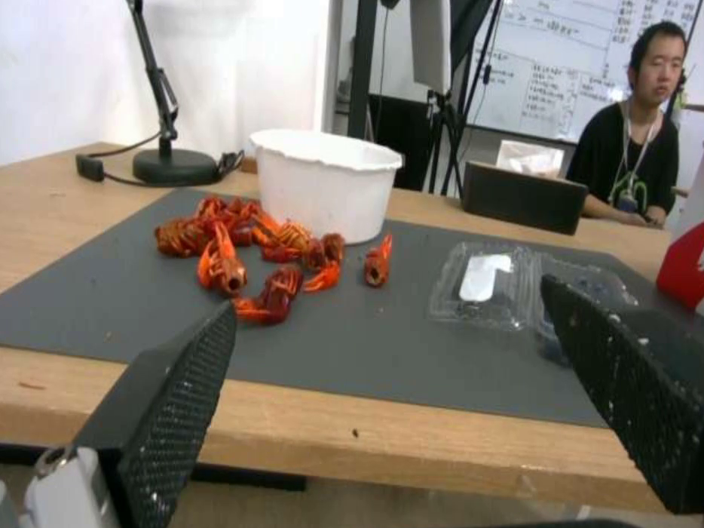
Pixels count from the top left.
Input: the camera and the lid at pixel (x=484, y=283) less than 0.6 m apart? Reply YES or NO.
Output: YES
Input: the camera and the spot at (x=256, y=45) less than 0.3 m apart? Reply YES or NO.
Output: NO
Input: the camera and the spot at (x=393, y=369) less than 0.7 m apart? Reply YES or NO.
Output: YES
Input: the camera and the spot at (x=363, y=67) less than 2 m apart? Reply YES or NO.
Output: YES
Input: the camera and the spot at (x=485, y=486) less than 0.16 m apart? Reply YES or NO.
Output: NO
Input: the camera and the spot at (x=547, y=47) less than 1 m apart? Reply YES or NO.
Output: NO
